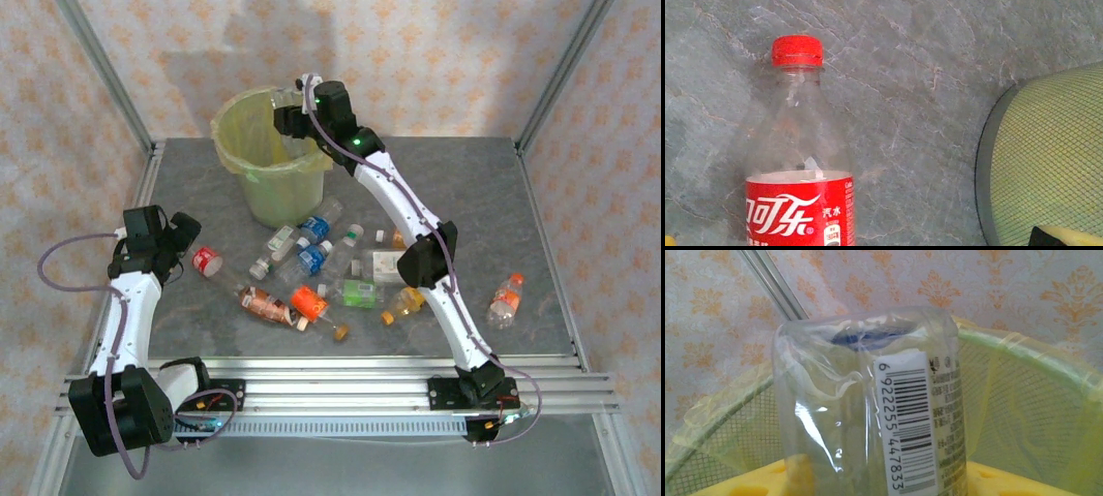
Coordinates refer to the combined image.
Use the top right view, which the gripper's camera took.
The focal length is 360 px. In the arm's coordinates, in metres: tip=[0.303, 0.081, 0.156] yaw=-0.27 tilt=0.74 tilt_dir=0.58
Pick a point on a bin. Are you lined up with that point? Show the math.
Bin: at (1068, 158)
Spot straight below the gripper: (747, 195)
Offset right in the image ≈ 0.212 m
Offset up in the image ≈ 0.013 m
Image right, in the arm's axes = (cos(yaw), sin(yaw)) = (cos(-0.27), sin(-0.27)) = (0.964, -0.267)
Image up, in the arm's axes = (-sin(yaw), cos(yaw)) = (0.267, 0.964)
Move = offset right * image right + offset up * image up = 0.212 * (0.964, -0.267) + 0.013 * (0.267, 0.964) = (0.208, -0.044) m
Goal = tip + move = (0.303, 0.081) + (0.208, -0.044) = (0.511, 0.037) m
Distance to move = sqrt(0.208^2 + (-0.044)^2) = 0.213 m
Lined up (within 0.02 m)? 0.213 >= 0.02, so no
